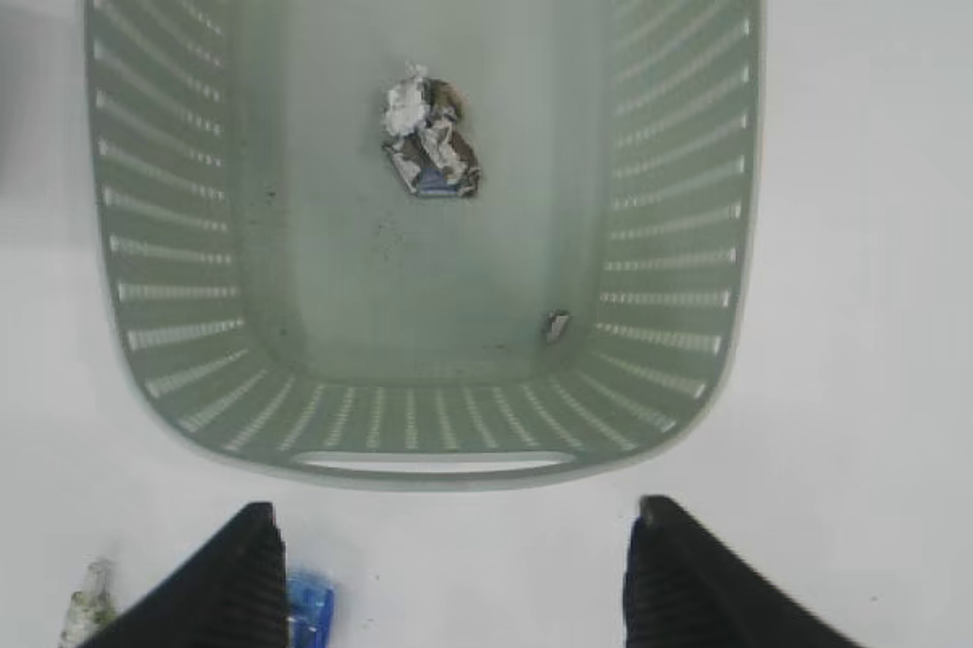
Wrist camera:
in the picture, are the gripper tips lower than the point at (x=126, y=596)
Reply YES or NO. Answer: NO.
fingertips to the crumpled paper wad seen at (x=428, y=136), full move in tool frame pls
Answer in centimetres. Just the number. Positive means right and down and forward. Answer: [-0.4, -3.2, 16.3]
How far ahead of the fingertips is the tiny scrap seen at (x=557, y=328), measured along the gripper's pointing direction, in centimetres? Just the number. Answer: 15.6
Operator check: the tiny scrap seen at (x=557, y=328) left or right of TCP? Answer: right
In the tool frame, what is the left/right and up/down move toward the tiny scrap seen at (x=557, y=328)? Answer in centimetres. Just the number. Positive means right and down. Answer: [4.0, 3.2]
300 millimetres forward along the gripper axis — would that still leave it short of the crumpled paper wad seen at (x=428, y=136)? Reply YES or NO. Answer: NO.
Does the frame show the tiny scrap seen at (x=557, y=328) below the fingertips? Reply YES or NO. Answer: NO.
